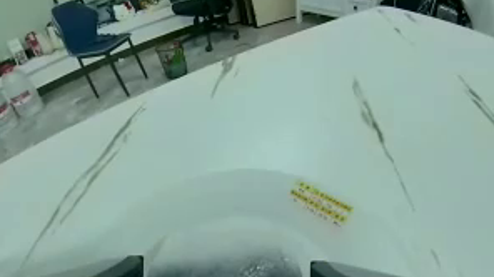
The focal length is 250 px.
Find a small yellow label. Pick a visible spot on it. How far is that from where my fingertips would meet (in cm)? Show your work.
Where the fingertips would meet: pixel (213, 262), depth ≈ 10.7 cm
Small yellow label: pixel (321, 202), depth ≈ 14.0 cm
Ahead = object depth - fingertip depth = 14.0 - 10.7 = 3.3 cm
Right of the fingertips ≈ 6.1 cm
Down from the fingertips ≈ -1.9 cm
Distance = √(ahead² + right² + down²) = √(3.3² + 6.1² + (-1.9)²) = 7.2 cm
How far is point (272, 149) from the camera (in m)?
0.180
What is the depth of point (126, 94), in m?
2.093
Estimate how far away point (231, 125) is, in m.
0.208
